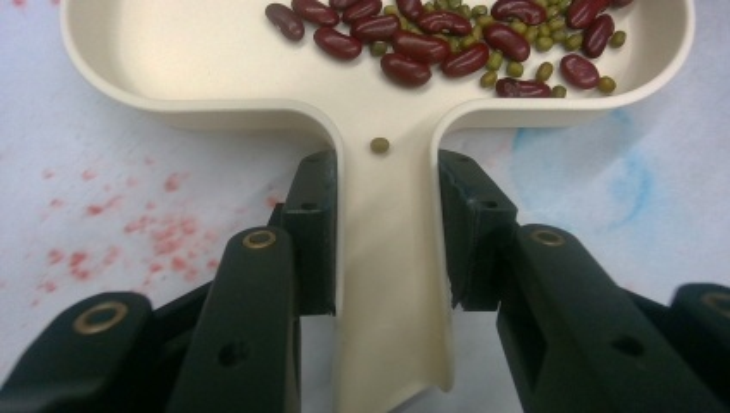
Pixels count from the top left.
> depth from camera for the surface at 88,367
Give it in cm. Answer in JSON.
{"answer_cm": 3.7}
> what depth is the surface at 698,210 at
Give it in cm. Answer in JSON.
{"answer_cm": 11.9}
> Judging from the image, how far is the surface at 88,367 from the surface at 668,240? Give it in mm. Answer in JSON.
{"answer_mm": 148}
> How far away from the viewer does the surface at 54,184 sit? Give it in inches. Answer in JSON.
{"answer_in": 4.6}
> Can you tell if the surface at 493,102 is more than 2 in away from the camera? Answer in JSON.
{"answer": true}
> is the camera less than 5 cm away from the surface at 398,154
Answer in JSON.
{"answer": false}
